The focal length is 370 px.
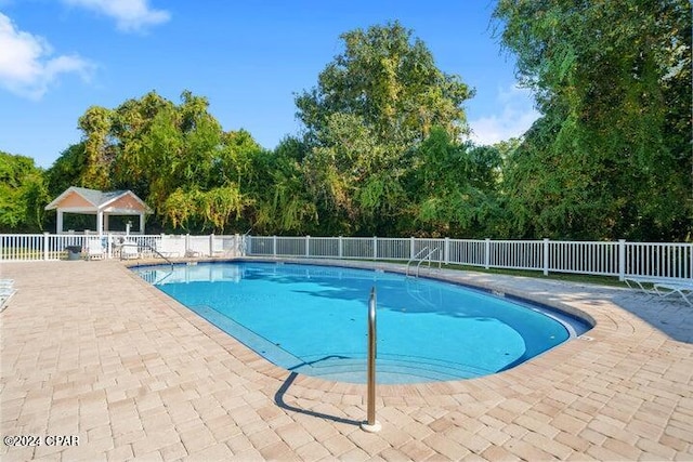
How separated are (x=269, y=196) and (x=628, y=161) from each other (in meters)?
14.7

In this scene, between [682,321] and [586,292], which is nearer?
[682,321]

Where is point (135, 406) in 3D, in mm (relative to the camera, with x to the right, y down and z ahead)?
(-1636, 1363, 2865)

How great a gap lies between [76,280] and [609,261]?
47.6 ft

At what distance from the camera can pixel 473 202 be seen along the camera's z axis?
14.8 metres

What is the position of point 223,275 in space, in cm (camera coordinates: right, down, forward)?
(-468, 169, 1405)

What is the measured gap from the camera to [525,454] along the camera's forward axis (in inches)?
88.5

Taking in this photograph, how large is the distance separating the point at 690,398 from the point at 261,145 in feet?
71.8

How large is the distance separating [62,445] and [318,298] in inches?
291

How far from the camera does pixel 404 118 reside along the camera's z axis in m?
19.1

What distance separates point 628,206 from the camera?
11789mm

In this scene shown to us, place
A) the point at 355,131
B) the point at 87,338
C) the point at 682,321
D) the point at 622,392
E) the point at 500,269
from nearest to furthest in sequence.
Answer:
the point at 622,392
the point at 87,338
the point at 682,321
the point at 500,269
the point at 355,131

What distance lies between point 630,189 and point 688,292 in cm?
403

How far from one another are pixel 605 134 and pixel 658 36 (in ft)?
7.70

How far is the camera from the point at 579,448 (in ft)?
7.61

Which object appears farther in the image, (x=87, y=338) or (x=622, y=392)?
(x=87, y=338)

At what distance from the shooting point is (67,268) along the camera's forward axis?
12055mm

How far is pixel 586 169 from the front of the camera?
1088 centimetres

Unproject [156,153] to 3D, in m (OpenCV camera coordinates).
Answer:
(-9.90, -4.06, 19.22)

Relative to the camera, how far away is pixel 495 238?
14.4m

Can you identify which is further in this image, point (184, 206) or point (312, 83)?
point (312, 83)

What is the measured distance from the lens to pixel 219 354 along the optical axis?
407cm

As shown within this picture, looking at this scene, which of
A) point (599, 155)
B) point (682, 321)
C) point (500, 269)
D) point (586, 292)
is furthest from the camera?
point (500, 269)
